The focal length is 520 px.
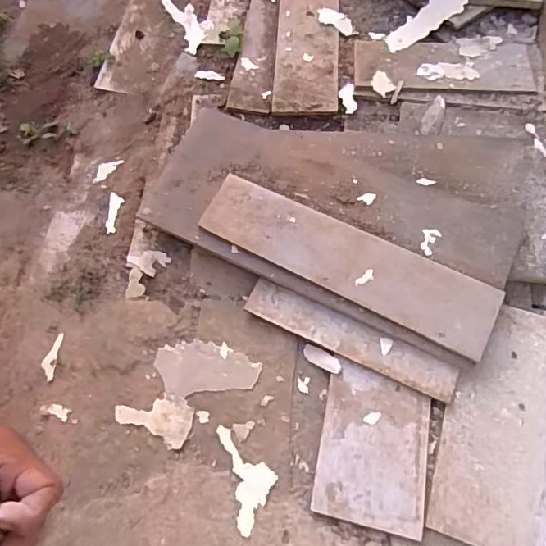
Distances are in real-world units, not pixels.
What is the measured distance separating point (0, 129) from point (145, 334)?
0.343 meters

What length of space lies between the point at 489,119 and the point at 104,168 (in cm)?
44.4

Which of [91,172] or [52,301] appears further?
[91,172]

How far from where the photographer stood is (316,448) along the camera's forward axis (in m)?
0.484

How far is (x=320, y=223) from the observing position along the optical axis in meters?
0.504

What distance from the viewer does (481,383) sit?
473 mm

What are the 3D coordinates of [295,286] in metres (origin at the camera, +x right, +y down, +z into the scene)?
(0.020, 0.010, 0.500)

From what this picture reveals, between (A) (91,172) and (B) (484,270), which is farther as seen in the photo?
(A) (91,172)

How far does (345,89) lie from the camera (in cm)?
57.4

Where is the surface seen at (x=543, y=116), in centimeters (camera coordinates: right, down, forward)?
(29.2, -17.2, 55.7)

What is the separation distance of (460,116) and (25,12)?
2.015 ft

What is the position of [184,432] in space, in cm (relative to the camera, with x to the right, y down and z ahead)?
(-8.2, 14.0, 48.8)

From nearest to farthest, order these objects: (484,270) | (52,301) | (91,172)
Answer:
(484,270)
(52,301)
(91,172)

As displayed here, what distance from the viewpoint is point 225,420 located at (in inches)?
19.22

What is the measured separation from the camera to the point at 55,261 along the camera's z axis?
56.8cm

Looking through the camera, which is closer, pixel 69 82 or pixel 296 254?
pixel 296 254

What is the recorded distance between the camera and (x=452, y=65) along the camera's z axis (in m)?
0.576

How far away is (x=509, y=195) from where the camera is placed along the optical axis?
51.2 centimetres

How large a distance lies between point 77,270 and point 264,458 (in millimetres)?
275

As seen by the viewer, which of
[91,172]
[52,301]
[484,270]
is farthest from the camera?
[91,172]

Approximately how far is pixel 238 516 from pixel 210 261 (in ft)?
0.757

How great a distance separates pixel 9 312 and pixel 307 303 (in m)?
0.314

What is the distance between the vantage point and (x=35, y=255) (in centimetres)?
56.9
